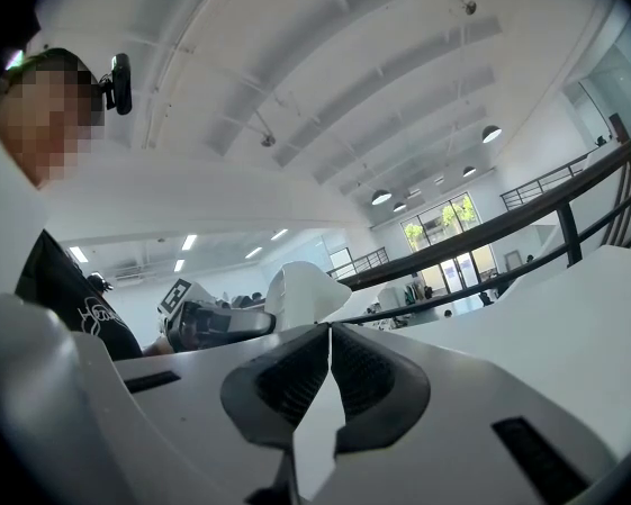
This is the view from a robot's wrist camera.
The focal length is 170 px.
### Would you say the spot at [298, 251] sits under 10 feet away from the camera? Reply YES or NO.
NO

### How far into the scene is the spot at [239, 138], counting from the camera (feet)? Number only.
8.7

### Which is at a greater distance from the camera, the spot at [278, 194] or the spot at [391, 241]?
spot at [391, 241]

### For this image, is the camera closer to the spot at [427, 164] or not, when compared with the spot at [259, 169]? Reply YES or NO.
NO

### Estimate the distance between the camera and the spot at [204, 152]. (Unit: feet) Number only.
8.4

### dist the spot at [239, 138] to the spot at [391, 241] (feet)? Number only.
20.5

